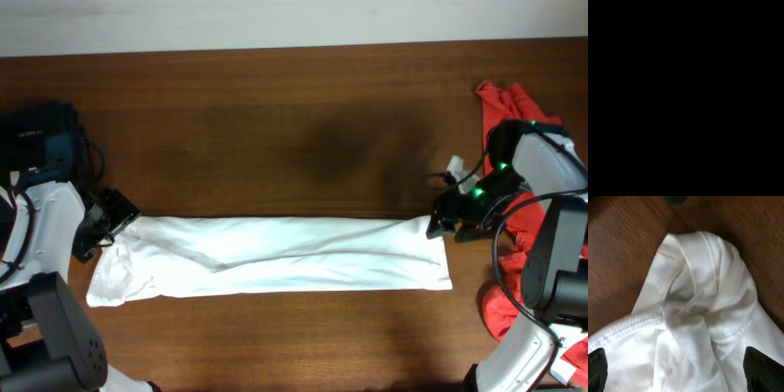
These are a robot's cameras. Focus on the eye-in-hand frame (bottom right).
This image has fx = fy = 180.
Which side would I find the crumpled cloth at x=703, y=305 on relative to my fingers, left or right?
right
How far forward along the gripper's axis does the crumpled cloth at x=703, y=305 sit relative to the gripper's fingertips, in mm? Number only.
54
